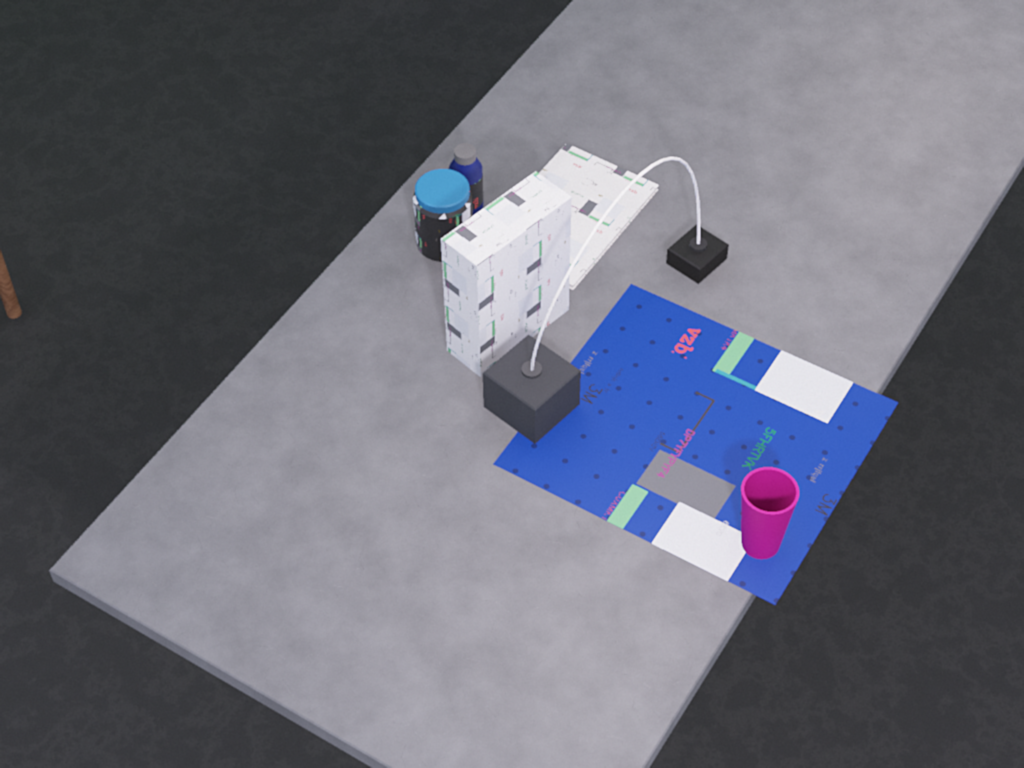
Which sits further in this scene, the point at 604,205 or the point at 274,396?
the point at 604,205

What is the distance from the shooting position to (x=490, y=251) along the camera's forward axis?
2163 millimetres

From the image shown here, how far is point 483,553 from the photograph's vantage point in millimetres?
2150

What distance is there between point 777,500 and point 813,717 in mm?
893

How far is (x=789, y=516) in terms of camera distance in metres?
2.073

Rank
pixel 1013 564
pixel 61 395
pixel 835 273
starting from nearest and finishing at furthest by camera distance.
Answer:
pixel 835 273, pixel 1013 564, pixel 61 395

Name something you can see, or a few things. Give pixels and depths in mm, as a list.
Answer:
- box (506, 271): 2210 mm

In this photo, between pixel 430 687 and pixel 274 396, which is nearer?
pixel 430 687

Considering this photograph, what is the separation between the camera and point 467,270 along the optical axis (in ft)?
7.134

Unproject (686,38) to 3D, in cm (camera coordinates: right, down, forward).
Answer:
(26.9, -53.3, 273.3)

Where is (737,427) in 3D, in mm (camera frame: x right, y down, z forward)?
(288, 56, 2265)

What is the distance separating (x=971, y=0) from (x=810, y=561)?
0.981 metres

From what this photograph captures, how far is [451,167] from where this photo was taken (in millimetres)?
2446

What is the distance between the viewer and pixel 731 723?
9.485 ft

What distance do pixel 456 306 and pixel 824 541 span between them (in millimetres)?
1121

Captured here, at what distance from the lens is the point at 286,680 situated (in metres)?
2.044

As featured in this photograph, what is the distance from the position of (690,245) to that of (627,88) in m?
0.366

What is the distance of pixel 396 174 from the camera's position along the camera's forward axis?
3.681 meters
